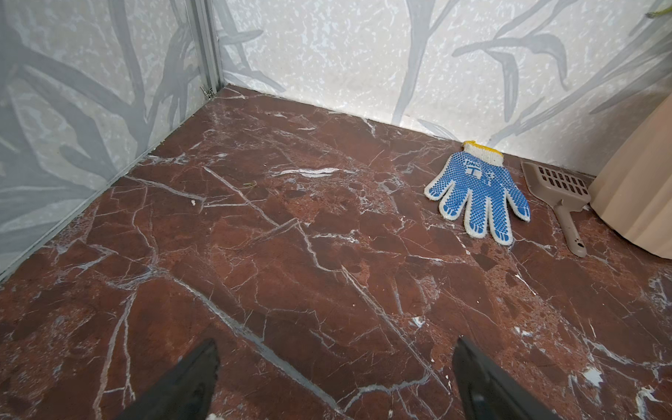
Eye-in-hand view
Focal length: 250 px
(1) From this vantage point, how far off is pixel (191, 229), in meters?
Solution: About 0.274 m.
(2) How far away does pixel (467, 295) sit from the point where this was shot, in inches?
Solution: Maybe 10.8 in.
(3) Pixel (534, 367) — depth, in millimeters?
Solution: The depth is 237 mm.
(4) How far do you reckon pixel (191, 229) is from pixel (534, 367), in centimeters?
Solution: About 37.1 cm apart.
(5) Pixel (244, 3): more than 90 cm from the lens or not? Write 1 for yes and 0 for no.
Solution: 0
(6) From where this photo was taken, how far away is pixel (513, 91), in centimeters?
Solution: 45.7 cm or so.
